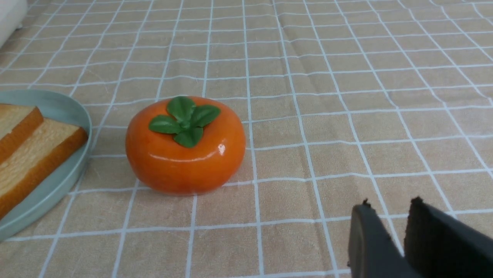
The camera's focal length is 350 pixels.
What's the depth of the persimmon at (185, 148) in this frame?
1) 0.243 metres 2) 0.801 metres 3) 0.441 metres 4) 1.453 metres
1
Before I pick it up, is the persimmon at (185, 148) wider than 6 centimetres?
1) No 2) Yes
2
